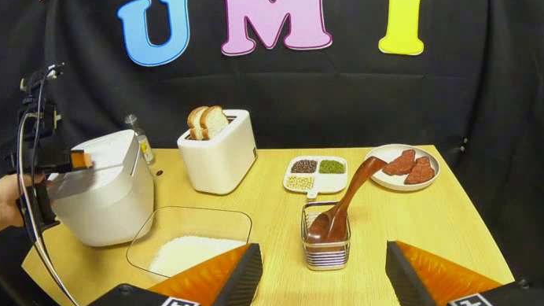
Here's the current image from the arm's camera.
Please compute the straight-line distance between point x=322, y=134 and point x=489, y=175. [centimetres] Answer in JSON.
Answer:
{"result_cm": 65.5}
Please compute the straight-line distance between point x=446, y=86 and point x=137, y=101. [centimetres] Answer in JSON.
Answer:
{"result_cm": 115.8}
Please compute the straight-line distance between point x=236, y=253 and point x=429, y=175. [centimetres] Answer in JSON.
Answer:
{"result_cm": 55.4}
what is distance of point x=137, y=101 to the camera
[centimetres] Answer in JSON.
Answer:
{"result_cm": 89.4}
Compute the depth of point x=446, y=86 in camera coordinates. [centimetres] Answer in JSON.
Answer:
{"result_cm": 68.7}
